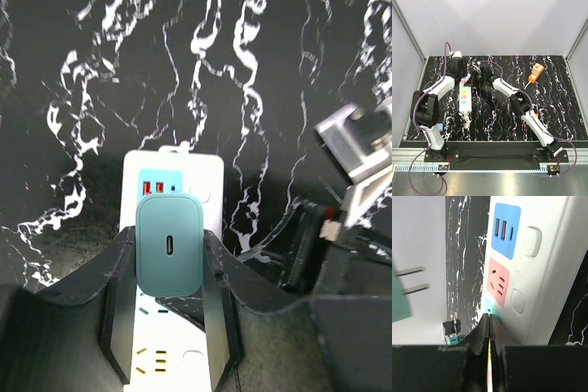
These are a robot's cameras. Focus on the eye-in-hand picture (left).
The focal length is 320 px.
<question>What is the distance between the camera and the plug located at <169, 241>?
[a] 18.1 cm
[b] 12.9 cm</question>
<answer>b</answer>
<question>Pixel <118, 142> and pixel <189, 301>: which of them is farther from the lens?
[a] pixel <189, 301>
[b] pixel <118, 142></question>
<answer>b</answer>
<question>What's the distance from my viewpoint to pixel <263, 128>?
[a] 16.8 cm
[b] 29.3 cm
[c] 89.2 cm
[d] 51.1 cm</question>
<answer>b</answer>
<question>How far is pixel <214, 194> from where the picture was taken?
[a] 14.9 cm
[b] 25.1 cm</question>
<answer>b</answer>
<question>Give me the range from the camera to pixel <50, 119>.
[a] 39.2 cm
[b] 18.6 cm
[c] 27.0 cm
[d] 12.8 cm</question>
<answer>c</answer>
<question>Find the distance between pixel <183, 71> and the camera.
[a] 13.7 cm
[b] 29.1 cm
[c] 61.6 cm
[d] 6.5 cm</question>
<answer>b</answer>
